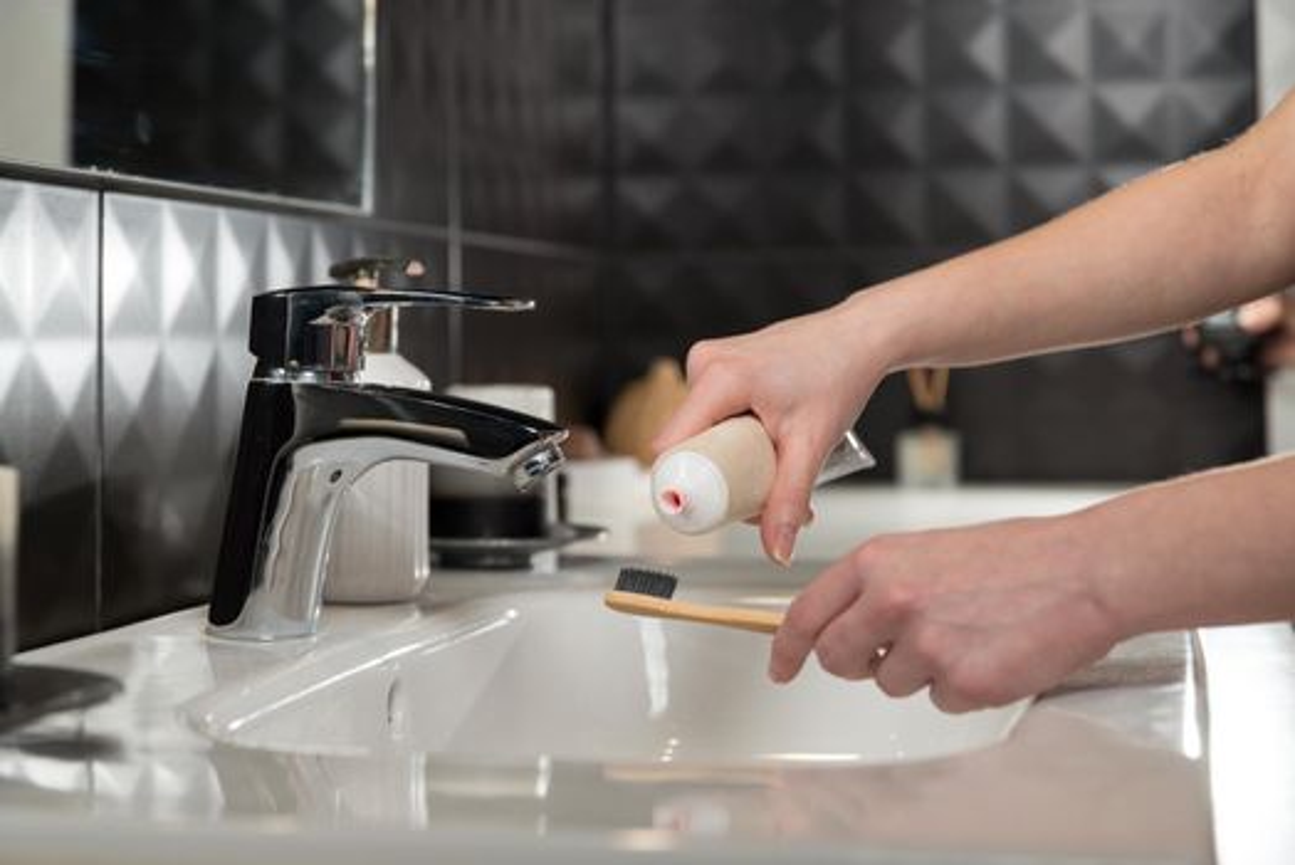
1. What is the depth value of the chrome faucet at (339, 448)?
116.7 cm
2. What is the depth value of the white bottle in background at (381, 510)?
130.1 cm
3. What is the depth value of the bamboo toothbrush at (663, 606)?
109.4 cm
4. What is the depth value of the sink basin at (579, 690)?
131.7 cm
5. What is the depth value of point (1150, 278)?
125.1 cm
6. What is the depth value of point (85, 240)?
123.2 cm
